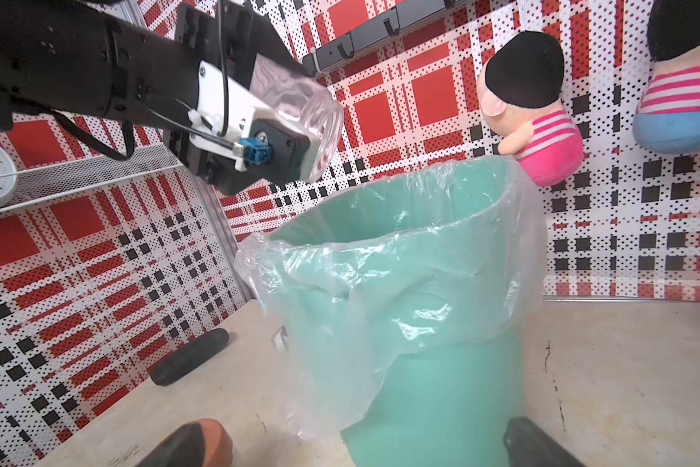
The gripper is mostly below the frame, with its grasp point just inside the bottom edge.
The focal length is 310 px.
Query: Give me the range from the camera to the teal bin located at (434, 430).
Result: about 24.5 cm
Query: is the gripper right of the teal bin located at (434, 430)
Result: no
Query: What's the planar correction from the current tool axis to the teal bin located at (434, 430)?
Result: 6.4 cm to the right, then 12.6 cm down
